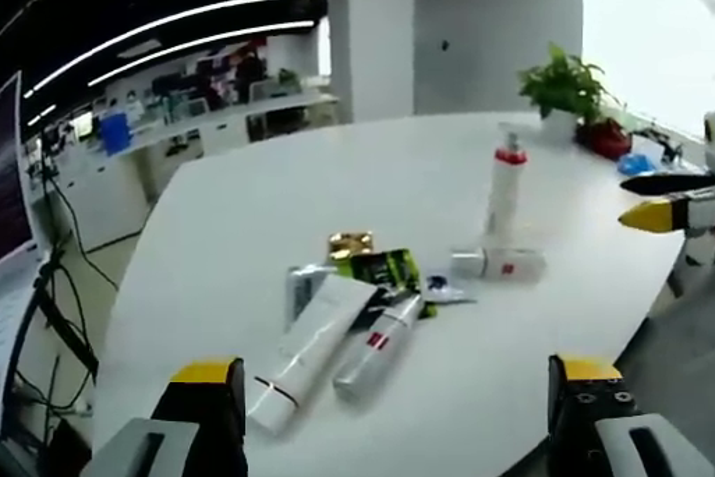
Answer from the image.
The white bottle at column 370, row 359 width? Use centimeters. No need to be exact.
roughly 3 centimeters
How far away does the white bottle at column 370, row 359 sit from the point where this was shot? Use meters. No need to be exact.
The camera is 0.22 meters from the white bottle at column 370, row 359.
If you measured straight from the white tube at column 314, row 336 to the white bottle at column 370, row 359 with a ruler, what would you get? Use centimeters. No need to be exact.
About 6 centimeters, straight-line.
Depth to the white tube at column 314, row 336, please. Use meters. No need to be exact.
0.25 meters from the camera.
